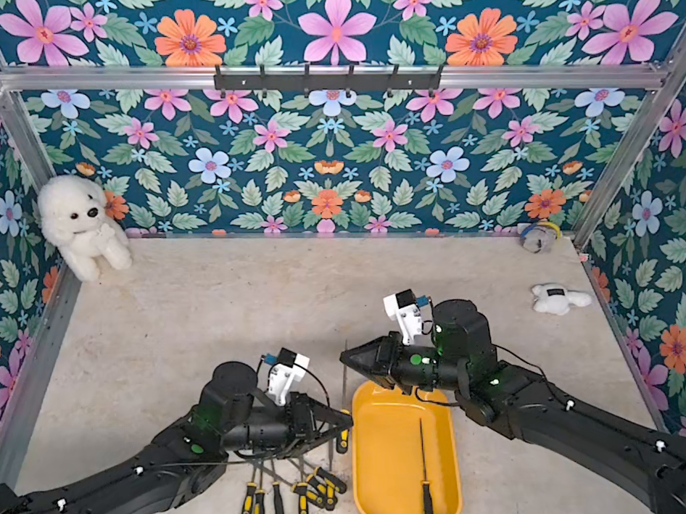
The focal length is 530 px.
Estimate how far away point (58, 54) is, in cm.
92.8
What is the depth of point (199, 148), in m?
1.090
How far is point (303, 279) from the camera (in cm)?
115.6
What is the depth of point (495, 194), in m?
1.182
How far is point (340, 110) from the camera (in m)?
1.025
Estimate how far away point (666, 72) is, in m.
0.930
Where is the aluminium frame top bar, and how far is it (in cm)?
(3, 79), 94.4 cm
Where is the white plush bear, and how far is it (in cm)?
(71, 209), 103.5 cm
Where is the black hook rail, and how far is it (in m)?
(394, 82), 0.934 m
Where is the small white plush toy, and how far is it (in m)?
(547, 298), 1.083 m
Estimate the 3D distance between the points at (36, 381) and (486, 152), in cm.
101.2
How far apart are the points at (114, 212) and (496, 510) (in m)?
0.973
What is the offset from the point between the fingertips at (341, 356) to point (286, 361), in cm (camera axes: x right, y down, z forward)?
-8.3, 0.1, -4.6
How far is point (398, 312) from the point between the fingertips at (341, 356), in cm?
11.0
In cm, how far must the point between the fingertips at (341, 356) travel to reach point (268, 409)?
19.0
